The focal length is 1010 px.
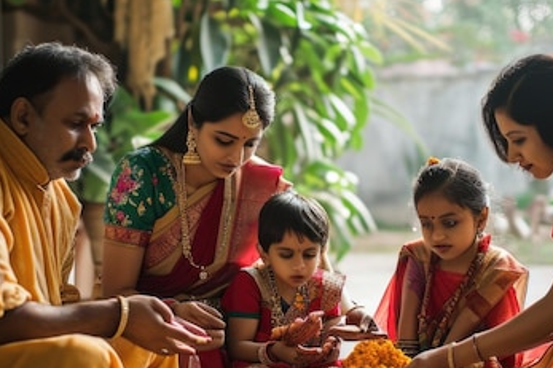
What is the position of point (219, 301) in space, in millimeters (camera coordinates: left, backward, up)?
(223, -3924, -458)

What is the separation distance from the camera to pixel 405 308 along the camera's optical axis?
12.7 ft

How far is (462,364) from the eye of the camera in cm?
317

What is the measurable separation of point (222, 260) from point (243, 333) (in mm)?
317

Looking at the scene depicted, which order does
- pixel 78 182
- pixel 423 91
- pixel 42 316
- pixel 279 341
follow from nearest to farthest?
pixel 42 316 → pixel 279 341 → pixel 78 182 → pixel 423 91

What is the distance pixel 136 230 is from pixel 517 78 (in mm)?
1496

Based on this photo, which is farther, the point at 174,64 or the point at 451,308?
the point at 174,64

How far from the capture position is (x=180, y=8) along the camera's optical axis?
578 centimetres

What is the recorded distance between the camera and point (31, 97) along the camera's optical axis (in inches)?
124

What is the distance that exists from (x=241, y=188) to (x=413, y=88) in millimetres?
7495

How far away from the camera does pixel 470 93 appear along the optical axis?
10.9m

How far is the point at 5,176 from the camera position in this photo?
304cm

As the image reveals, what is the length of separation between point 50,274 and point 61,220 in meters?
0.24

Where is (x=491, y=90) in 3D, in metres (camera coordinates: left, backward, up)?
(-0.72, -3.39, 0.31)

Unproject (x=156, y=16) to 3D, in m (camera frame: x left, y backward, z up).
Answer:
(0.66, -5.66, 0.93)

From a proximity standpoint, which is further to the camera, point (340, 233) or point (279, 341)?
point (340, 233)

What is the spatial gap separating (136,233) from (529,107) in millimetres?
1510

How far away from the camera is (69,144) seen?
3.14 meters

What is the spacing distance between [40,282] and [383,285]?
500cm

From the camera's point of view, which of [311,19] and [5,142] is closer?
[5,142]

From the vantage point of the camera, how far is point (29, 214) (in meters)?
3.13

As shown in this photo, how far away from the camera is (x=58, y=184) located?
3465mm

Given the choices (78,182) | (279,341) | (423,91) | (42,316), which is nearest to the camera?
(42,316)
